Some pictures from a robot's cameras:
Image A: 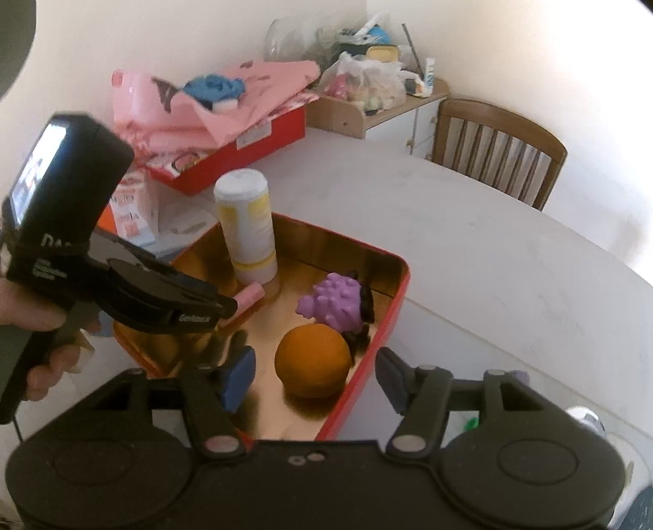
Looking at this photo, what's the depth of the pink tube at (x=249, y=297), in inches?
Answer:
~11.1 inches
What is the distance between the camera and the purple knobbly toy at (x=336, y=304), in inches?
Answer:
~9.4 inches
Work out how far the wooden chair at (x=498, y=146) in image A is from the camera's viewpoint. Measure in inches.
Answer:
~35.6 inches
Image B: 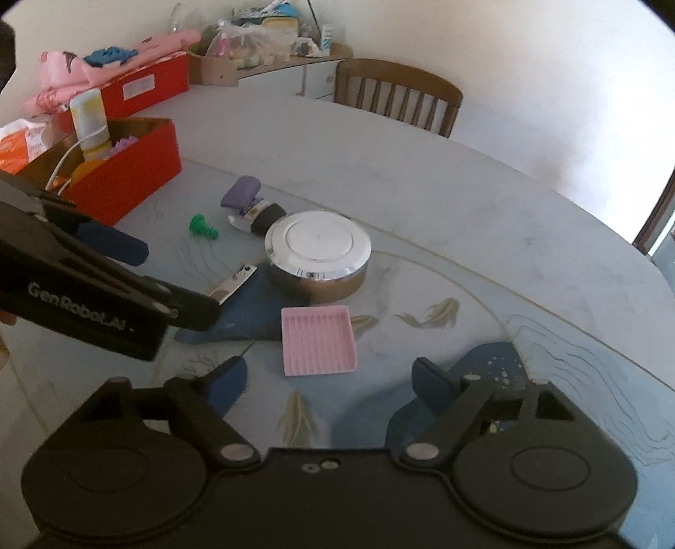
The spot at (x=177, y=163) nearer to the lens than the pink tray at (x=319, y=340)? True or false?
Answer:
false
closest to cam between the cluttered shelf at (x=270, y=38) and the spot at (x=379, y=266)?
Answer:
the spot at (x=379, y=266)
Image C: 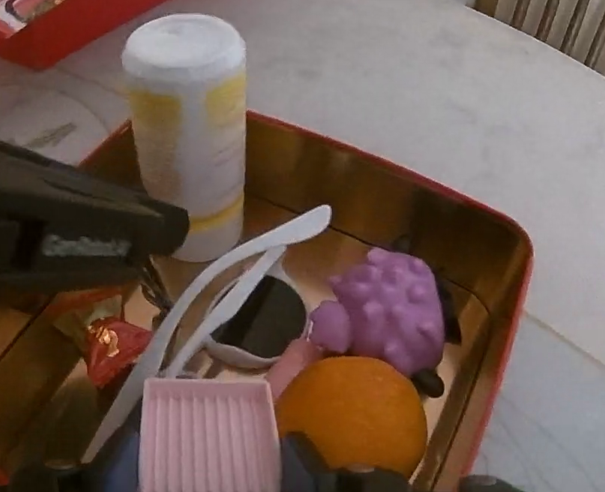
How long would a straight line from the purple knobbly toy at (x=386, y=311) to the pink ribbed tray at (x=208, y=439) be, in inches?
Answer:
~3.6 inches
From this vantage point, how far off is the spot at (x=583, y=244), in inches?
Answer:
~12.1 inches
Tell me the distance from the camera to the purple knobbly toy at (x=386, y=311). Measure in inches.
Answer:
~7.9 inches
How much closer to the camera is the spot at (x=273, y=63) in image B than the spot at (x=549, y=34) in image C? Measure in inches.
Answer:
11.2 inches
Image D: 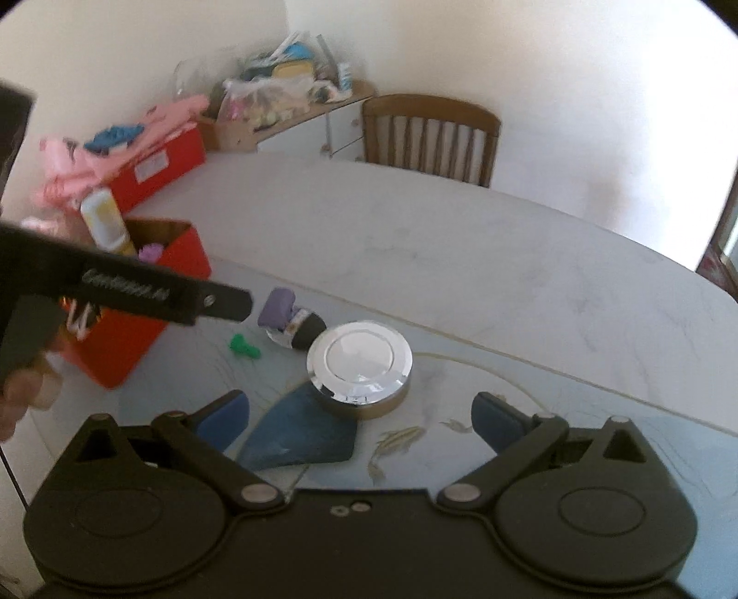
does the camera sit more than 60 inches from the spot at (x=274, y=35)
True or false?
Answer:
false
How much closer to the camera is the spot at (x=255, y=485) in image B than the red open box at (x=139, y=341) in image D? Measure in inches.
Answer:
8.9 inches
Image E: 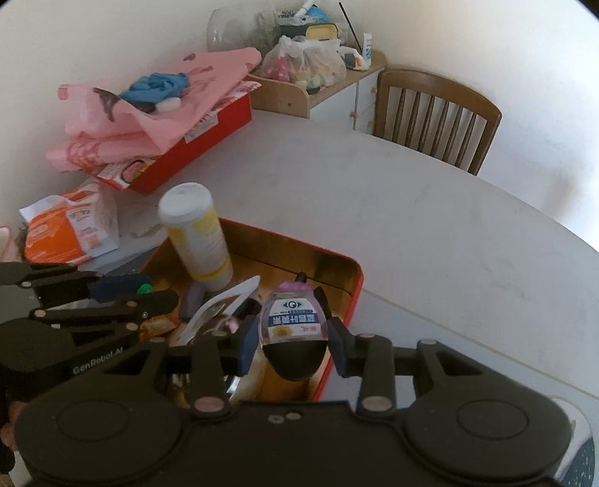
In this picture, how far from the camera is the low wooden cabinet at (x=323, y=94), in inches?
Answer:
~22.7 inches
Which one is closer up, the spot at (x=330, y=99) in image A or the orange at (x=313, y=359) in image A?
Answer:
the orange at (x=313, y=359) in image A
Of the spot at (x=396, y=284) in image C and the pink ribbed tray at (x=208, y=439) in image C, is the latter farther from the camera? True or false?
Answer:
false
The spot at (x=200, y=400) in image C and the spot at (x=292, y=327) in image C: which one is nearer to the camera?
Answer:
the spot at (x=200, y=400) in image C
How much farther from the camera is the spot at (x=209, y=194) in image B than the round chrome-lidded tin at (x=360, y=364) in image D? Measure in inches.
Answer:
2.0 inches
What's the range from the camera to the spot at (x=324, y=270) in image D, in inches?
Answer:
~13.9 inches
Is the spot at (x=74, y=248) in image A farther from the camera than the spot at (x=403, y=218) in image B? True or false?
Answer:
false
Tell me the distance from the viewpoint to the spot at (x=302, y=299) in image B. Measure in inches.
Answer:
~8.3 inches
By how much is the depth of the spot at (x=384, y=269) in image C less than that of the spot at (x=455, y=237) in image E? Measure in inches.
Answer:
4.7 inches
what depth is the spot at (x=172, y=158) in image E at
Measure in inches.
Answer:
~16.2 inches
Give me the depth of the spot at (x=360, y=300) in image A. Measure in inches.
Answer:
~9.7 inches
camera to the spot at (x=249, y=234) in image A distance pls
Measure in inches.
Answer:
~10.2 inches
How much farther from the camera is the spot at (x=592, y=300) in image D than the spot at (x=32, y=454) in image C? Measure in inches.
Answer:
4.2 inches
